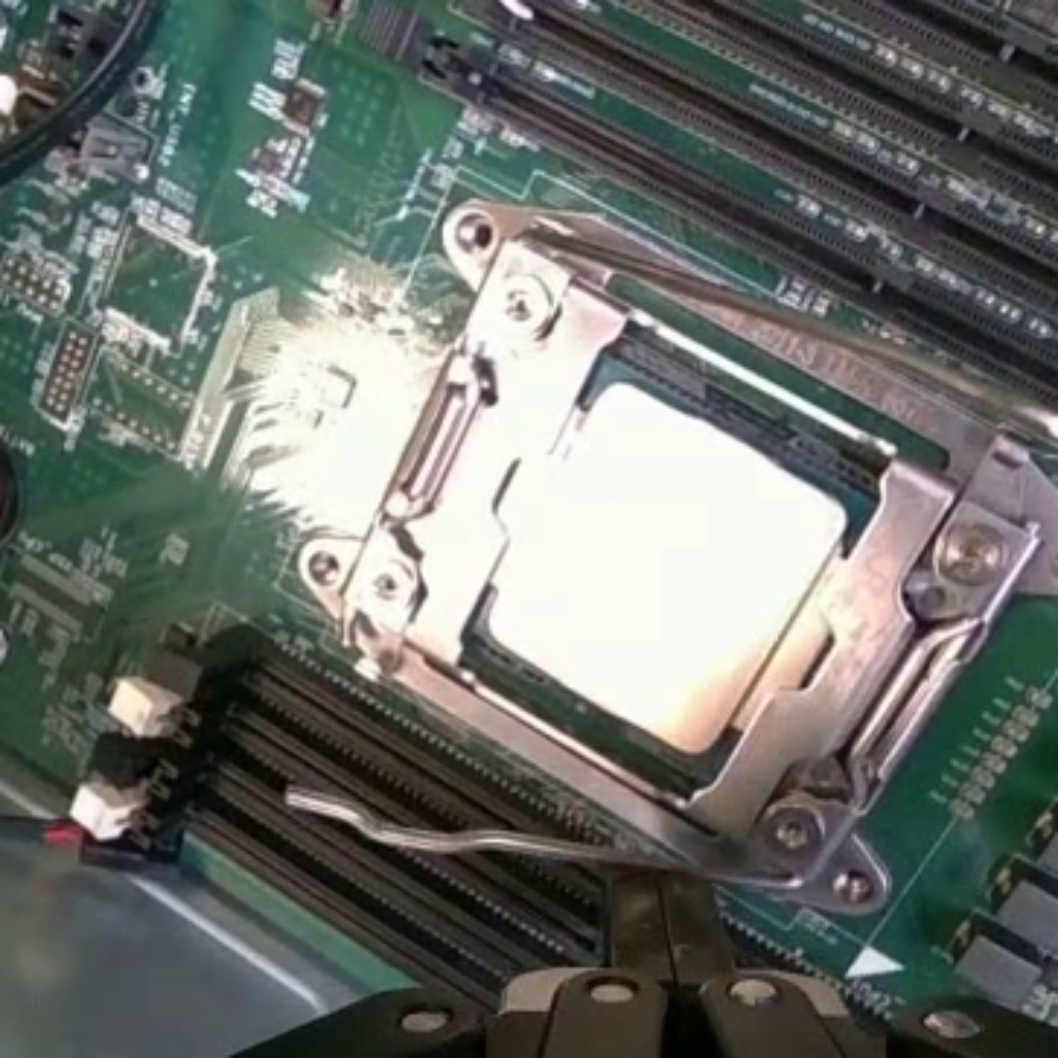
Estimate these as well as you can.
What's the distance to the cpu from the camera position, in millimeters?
159
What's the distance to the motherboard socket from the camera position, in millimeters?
163
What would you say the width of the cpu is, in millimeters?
43
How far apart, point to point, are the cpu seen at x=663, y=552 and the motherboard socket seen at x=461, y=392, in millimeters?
37
